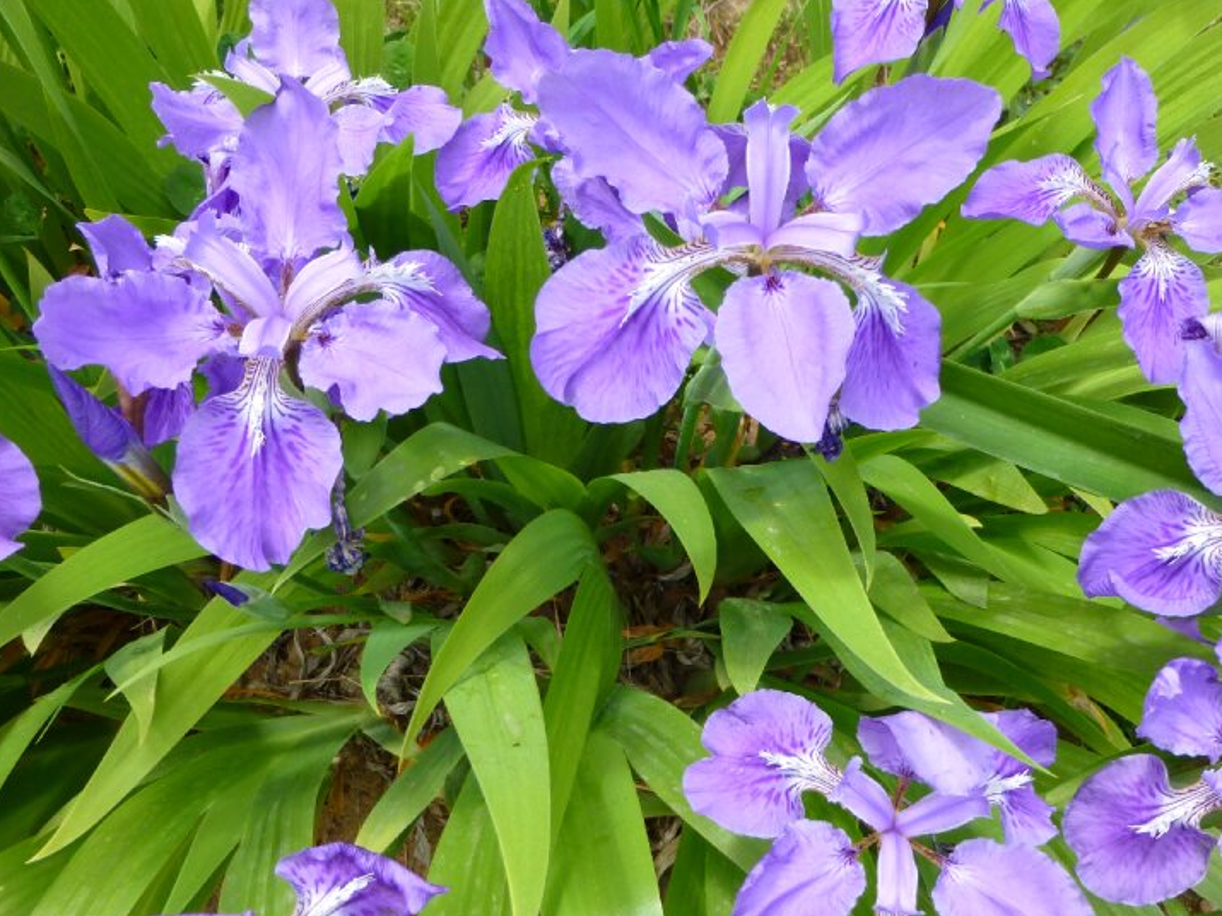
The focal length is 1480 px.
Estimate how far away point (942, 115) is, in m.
0.317
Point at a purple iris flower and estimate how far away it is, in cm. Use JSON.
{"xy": [267, 334], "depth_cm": 30.9}
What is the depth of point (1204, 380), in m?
0.322
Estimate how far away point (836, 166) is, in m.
0.325
